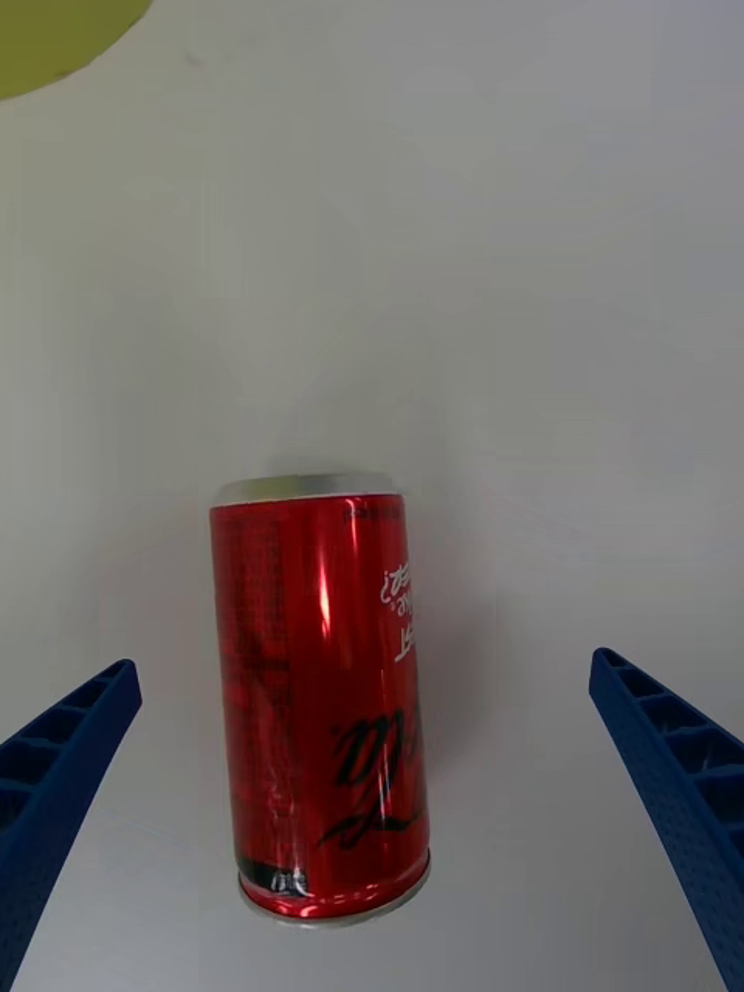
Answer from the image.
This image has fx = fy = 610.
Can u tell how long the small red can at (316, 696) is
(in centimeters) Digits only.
10.4
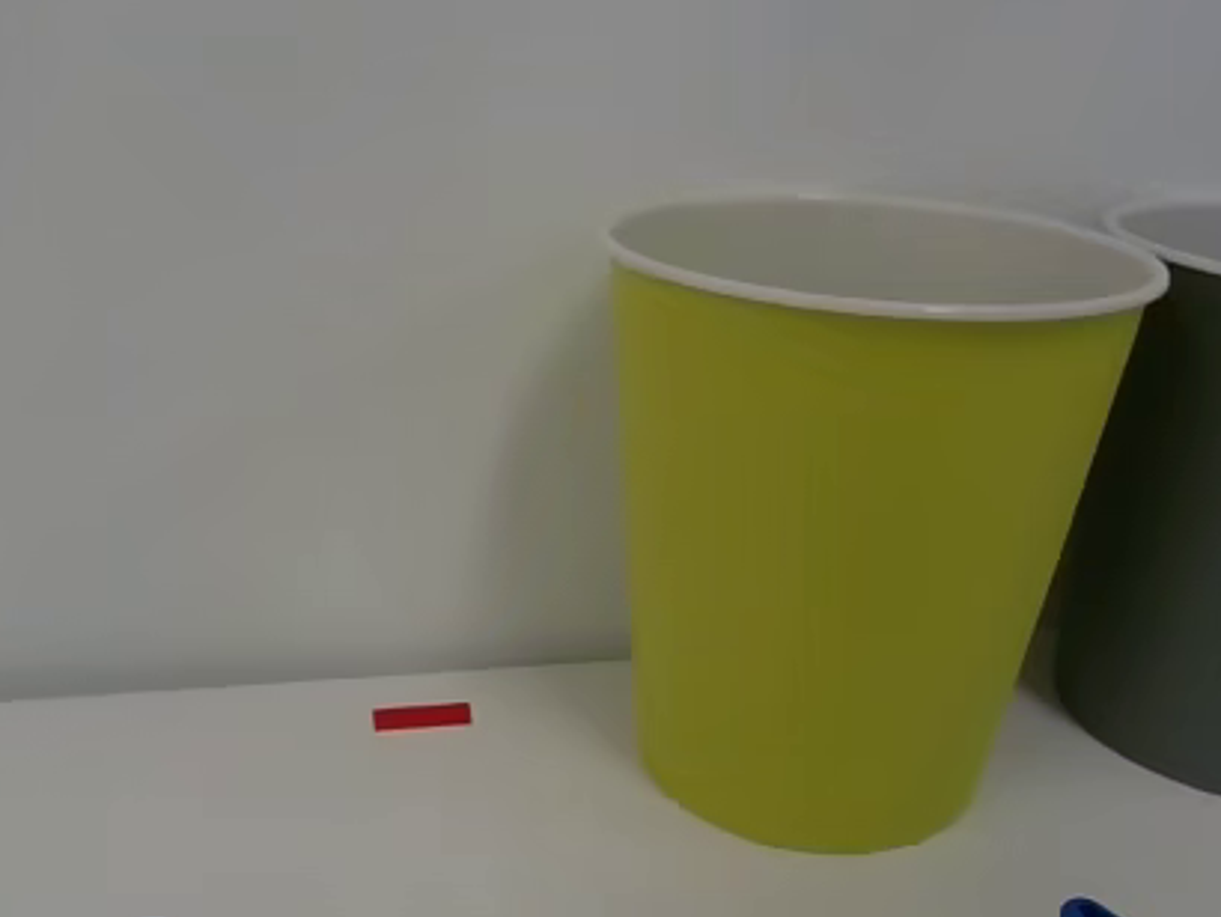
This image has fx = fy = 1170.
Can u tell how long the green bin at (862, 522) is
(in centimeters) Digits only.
28.2
